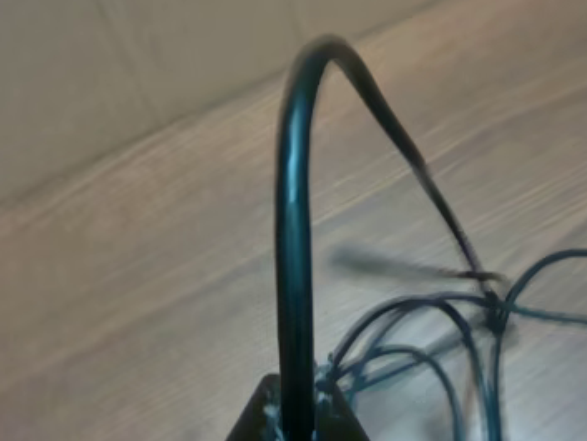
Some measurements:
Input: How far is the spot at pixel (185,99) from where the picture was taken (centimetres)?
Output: 48.0 centimetres
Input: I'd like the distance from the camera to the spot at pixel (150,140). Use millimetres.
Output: 485 millimetres
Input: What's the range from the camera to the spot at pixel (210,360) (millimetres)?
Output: 374 millimetres
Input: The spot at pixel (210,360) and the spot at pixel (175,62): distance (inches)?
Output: 9.5 inches
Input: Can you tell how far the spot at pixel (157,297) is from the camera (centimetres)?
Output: 40.5 centimetres
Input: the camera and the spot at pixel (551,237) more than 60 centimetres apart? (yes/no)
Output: No
